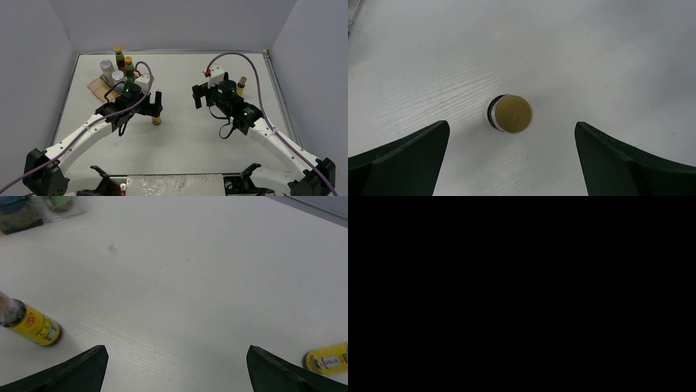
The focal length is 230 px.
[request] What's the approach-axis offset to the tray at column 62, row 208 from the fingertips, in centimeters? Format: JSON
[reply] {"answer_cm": 34.7}
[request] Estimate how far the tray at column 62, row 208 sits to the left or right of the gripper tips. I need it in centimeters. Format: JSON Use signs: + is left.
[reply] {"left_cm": 21.1}
